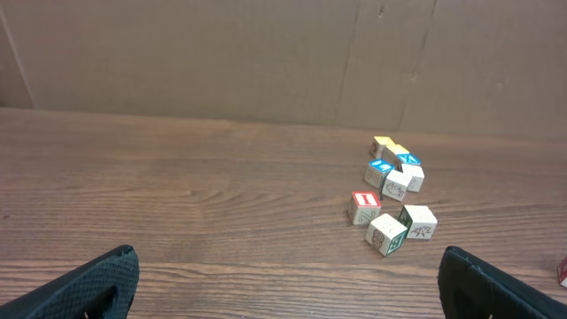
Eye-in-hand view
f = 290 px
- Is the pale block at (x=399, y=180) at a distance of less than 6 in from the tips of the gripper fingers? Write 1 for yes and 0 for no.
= 0
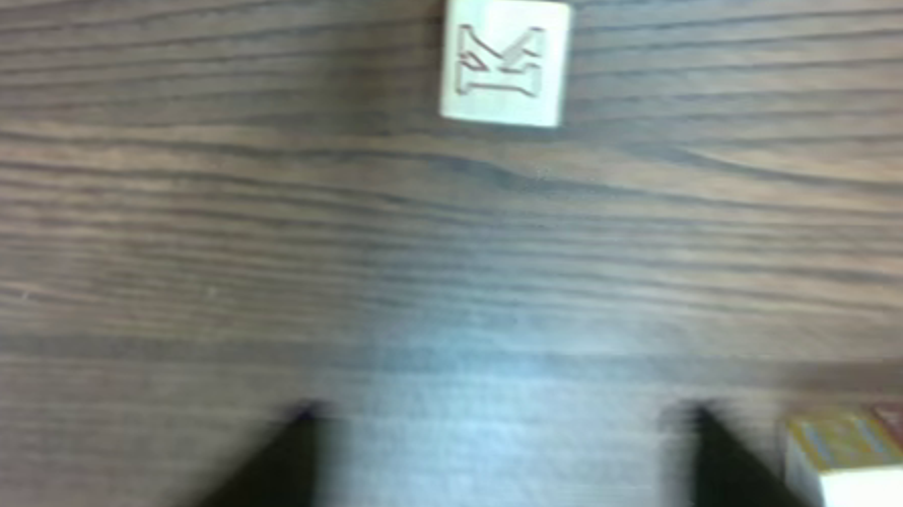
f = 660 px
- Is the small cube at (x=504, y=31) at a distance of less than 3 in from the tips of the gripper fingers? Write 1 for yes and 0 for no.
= 0
